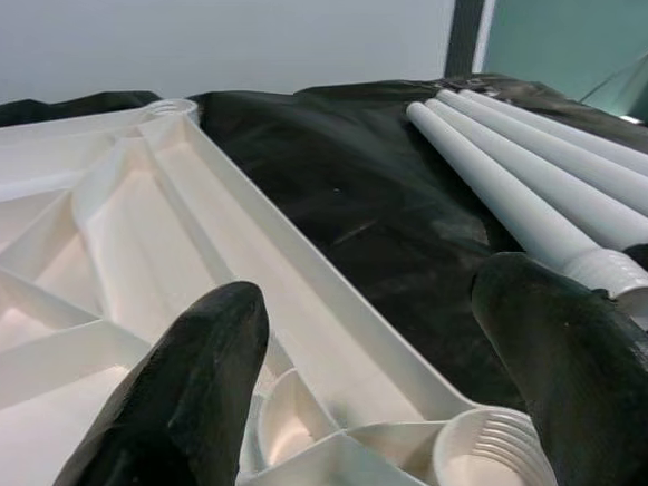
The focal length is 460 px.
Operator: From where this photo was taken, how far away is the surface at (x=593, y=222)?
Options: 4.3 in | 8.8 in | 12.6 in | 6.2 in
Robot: 12.6 in
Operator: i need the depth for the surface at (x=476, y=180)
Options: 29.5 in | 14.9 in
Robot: 14.9 in
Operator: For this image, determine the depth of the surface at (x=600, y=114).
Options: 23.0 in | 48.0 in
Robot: 23.0 in
